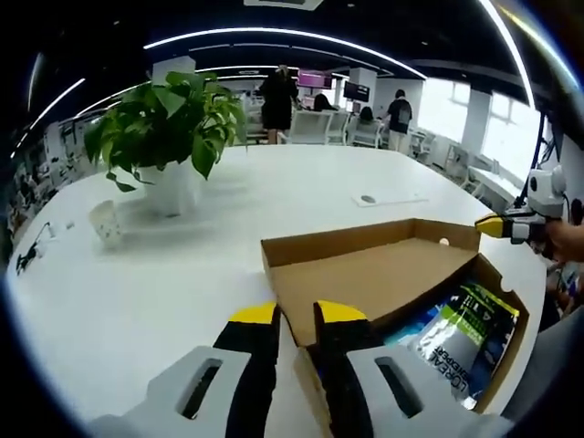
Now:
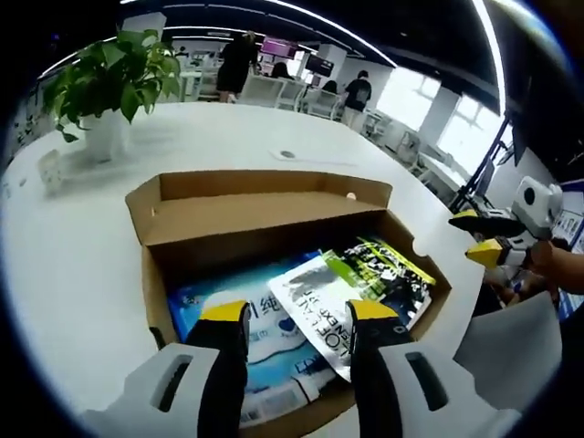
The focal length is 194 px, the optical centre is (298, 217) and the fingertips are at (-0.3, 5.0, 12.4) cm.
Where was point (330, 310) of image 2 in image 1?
[453, 357]
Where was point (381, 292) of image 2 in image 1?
[484, 333]
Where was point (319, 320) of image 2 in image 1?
[447, 368]
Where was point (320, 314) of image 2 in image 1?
[447, 363]
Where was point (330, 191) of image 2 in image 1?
[420, 236]
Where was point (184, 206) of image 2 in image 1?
[294, 274]
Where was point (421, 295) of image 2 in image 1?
[510, 328]
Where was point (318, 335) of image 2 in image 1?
[446, 379]
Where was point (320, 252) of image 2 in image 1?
[437, 308]
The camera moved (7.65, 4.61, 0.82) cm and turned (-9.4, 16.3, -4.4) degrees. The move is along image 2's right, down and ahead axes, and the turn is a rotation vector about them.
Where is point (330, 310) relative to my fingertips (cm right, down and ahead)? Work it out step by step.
Same point in image 1: (453, 357)
Lens distortion: too large to triangulate
Depth by eye ≈ 15.1 cm
Right of the camera ≈ 2.7 cm
Down from the camera ≈ 8.0 cm
Offset = (right, down, depth) - fingertips = (2.7, 8.0, 15.1) - (-0.3, 5.0, 12.4) = (3.0, 3.0, 2.7) cm
Between the fingers? no
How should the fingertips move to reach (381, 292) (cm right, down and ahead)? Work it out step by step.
Same point in image 1: (484, 333)
Lens distortion: too large to triangulate
Depth by eye ≈ 17.3 cm
Right of the camera ≈ 8.4 cm
Down from the camera ≈ 7.6 cm
Offset = (right, down, depth) - fingertips = (8.4, 7.6, 17.3) - (-0.3, 5.0, 12.4) = (8.7, 2.6, 4.9) cm
Between the fingers? no
